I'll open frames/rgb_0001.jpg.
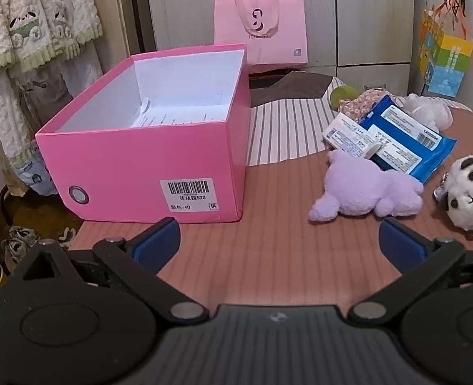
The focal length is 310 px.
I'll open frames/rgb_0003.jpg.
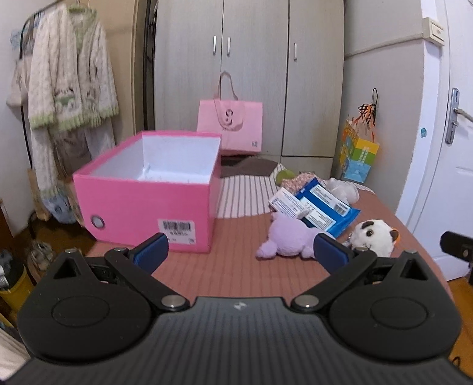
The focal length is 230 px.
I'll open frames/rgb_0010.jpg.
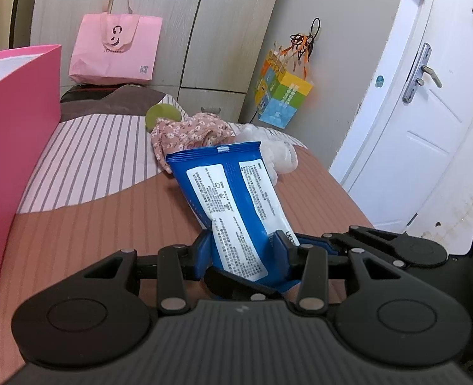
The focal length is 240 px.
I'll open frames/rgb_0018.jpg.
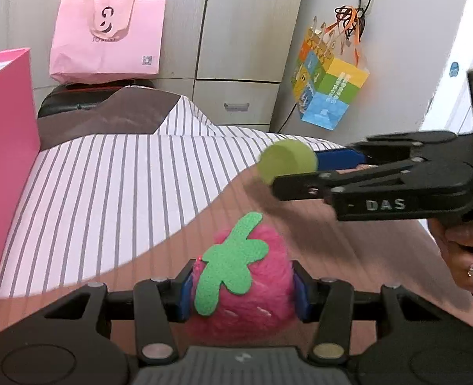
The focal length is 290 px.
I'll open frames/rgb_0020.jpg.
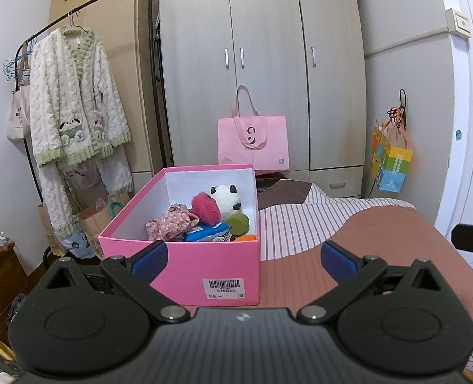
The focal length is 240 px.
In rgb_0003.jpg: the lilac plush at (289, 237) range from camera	30.1 centimeters
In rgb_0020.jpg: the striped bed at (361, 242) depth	39.0 centimeters
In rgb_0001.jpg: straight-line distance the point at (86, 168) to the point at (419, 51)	105.3 centimeters
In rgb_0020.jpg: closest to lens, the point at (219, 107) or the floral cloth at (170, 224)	the floral cloth at (170, 224)
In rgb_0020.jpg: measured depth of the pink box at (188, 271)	26.1 centimeters
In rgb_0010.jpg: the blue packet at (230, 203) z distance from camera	16.4 centimeters
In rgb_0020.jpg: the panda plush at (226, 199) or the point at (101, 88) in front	the panda plush at (226, 199)
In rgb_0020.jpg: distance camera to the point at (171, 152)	121.4 centimeters
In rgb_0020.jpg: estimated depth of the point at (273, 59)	98.8 centimeters
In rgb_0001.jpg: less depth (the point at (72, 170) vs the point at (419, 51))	the point at (72, 170)
